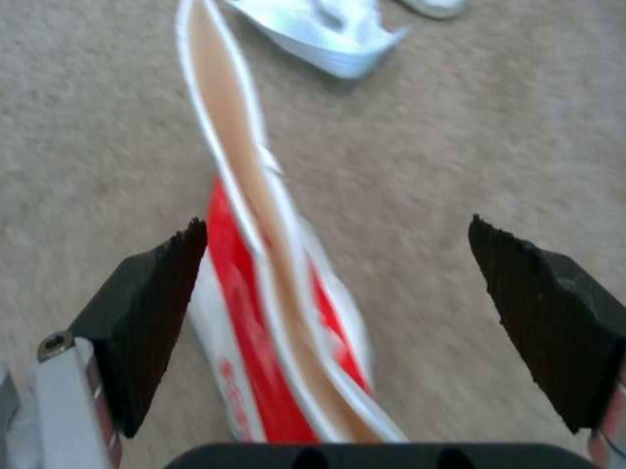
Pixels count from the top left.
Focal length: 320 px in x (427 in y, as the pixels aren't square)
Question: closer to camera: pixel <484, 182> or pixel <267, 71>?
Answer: pixel <267, 71>

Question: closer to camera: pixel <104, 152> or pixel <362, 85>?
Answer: pixel <104, 152>

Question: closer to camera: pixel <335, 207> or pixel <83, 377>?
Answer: pixel <83, 377>

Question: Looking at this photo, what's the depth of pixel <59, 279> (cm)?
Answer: 14.9

